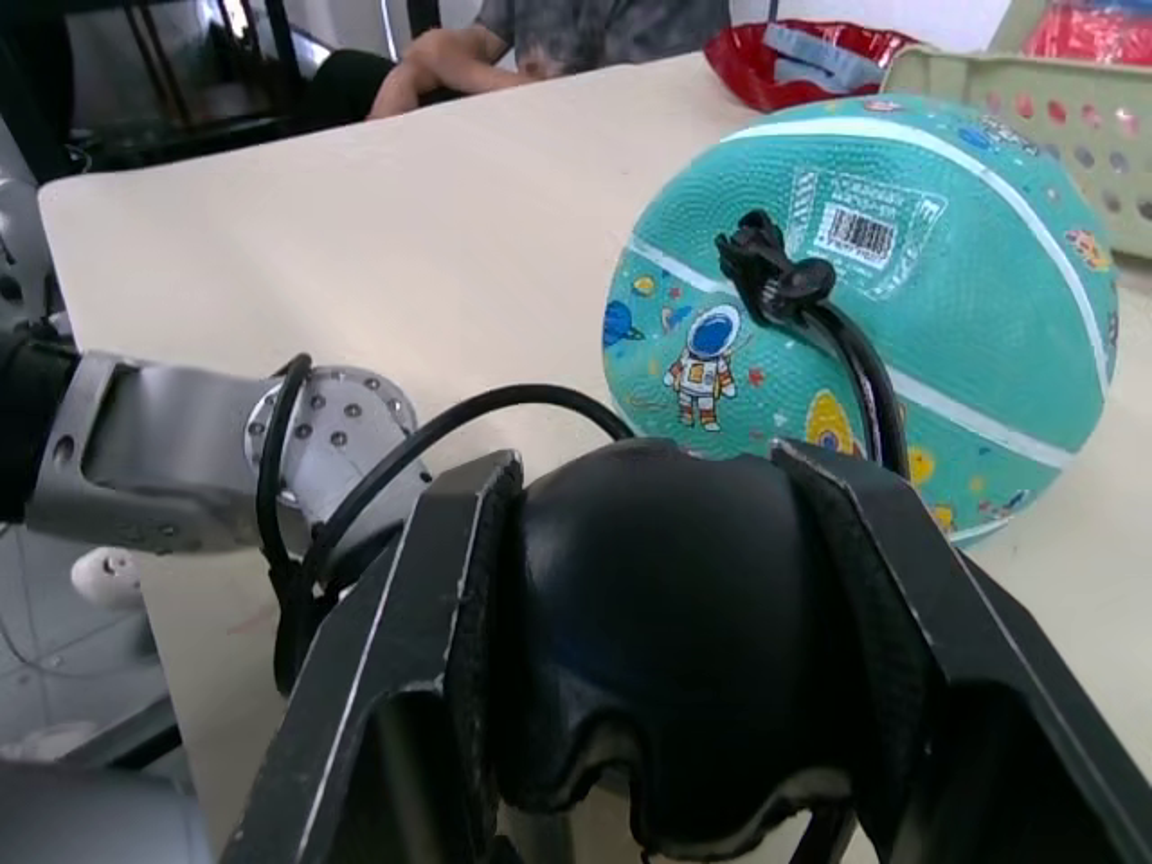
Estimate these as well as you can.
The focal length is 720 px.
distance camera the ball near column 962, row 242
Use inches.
About 8.1in.
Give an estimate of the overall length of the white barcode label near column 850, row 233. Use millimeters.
About 23mm.
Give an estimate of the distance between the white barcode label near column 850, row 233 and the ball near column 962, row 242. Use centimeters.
About 3.2cm.
